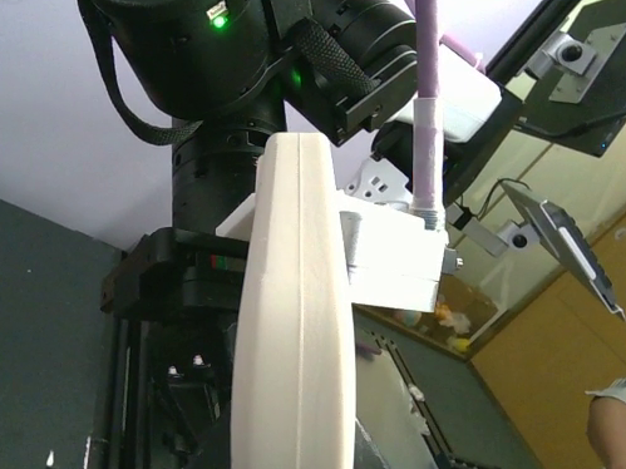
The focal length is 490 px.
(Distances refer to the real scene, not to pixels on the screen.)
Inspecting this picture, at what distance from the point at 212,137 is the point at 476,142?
0.293 meters

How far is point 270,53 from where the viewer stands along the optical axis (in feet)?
0.671

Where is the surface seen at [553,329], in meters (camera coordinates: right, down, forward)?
(1.813, 0.717, 3.774)

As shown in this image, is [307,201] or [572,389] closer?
[307,201]

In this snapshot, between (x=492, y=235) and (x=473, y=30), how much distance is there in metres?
0.338

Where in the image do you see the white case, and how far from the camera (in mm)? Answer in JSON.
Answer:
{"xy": [294, 365], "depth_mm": 59}

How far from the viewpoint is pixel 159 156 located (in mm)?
689

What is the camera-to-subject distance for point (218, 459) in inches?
2.83

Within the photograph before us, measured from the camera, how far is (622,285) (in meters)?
3.533

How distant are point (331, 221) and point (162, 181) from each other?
67.8 centimetres

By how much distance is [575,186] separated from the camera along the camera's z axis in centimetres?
349.5

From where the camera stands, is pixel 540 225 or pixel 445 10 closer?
pixel 445 10

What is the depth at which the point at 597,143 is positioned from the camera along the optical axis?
0.663m

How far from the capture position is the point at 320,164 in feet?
0.266

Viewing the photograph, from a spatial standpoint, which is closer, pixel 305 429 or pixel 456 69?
pixel 305 429

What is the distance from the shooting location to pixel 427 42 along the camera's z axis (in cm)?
16.0

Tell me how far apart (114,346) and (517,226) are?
0.688m

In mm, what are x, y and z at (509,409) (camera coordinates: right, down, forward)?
(1490, 1328, 3748)
